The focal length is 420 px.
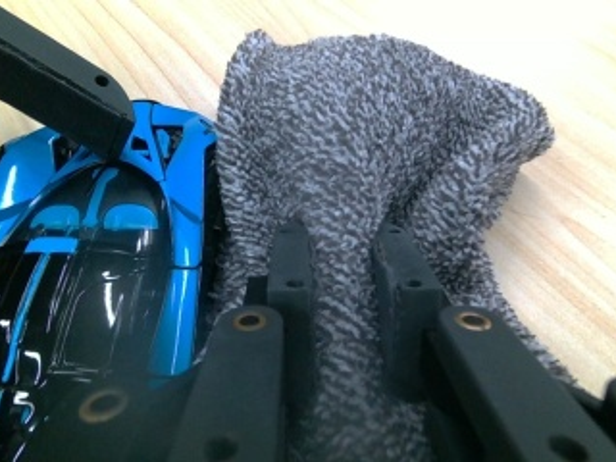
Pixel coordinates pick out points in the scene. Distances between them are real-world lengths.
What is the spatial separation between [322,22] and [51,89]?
0.118 m

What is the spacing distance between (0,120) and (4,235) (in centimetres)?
7.6

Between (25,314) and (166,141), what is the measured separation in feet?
0.200

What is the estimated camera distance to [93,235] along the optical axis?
0.098 metres

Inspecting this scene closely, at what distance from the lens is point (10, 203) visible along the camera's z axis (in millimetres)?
108

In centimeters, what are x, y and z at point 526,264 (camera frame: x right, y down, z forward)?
(6.4, 1.0, 12.4)

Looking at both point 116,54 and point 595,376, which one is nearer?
point 595,376

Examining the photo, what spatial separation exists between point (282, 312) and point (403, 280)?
0.020 meters

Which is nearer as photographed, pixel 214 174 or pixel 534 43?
pixel 214 174

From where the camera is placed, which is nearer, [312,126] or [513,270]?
[312,126]

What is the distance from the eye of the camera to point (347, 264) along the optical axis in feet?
0.251

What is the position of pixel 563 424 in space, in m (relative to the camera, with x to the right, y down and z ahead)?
(0.029, 0.022, 0.047)

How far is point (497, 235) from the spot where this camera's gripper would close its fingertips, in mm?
53

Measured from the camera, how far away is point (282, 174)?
90mm

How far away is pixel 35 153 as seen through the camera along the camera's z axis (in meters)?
0.116

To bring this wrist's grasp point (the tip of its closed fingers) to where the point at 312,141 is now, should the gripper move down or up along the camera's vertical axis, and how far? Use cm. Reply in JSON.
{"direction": "up", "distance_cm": 2.5}

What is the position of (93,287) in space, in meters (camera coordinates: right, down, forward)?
(-0.045, 0.012, 0.087)

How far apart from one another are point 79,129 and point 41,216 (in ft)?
0.080

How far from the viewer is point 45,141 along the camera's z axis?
11.9 centimetres

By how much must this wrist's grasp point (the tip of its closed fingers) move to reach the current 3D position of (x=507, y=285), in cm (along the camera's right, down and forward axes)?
(5.0, 0.9, 0.8)

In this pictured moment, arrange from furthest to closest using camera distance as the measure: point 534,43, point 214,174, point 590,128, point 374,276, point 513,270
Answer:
1. point 534,43
2. point 590,128
3. point 513,270
4. point 214,174
5. point 374,276

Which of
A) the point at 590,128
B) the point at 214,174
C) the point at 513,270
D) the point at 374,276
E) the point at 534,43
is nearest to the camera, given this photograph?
the point at 374,276

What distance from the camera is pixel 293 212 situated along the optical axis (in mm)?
86

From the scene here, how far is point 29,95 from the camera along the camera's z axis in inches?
3.85

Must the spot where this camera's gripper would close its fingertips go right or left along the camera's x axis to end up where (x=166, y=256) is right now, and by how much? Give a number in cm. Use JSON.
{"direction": "left", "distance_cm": 4.1}

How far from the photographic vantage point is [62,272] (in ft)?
0.284
